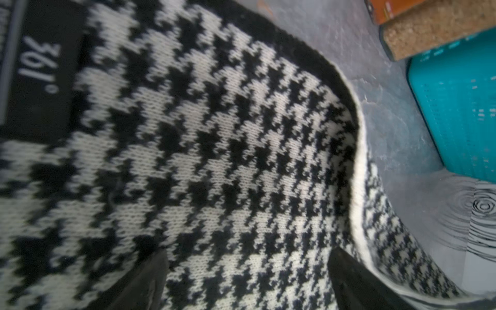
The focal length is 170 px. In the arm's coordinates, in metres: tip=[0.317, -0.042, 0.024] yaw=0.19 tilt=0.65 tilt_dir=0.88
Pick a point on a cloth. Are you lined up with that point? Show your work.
Cloth: pixel (210, 160)
Where the gripper would land, going straight down: (233, 240)
Error right in the image ≈ -0.013 m
Error up in the image ≈ 0.047 m
Image right, in the arm's axes = (cos(yaw), sin(yaw)) = (cos(0.19), sin(0.19)) = (0.982, 0.189)
Image up, in the arm's axes = (-sin(yaw), cos(yaw)) = (-0.189, 0.982)
Move = error right · image right + error up · image up = -0.013 · (0.982, 0.189) + 0.047 · (-0.189, 0.982) = (-0.022, 0.044) m
Goal = tip + move = (0.317, -0.042) + (-0.022, 0.044) = (0.295, 0.002) m
Distance to move = √((-0.022)² + 0.044²) = 0.049 m
Lined up (within 0.02 m)? 0.049 ≥ 0.02, so no
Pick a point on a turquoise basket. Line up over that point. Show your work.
Turquoise basket: pixel (452, 73)
Where the gripper would land, going straight down: (233, 240)
Error right in the image ≈ 0.280 m
Error up in the image ≈ 0.134 m
Image right, in the arm's axes = (cos(yaw), sin(yaw)) = (cos(0.19), sin(0.19)) = (0.982, 0.189)
Image up, in the arm's axes = (-sin(yaw), cos(yaw)) = (-0.189, 0.982)
Move = error right · image right + error up · image up = 0.280 · (0.982, 0.189) + 0.134 · (-0.189, 0.982) = (0.250, 0.185) m
Goal = tip + move = (0.317, -0.042) + (0.250, 0.185) = (0.567, 0.143) m
Distance to move = √(0.250² + 0.185²) = 0.311 m
Already lined up (within 0.02 m)? 0.311 ≥ 0.02, so no
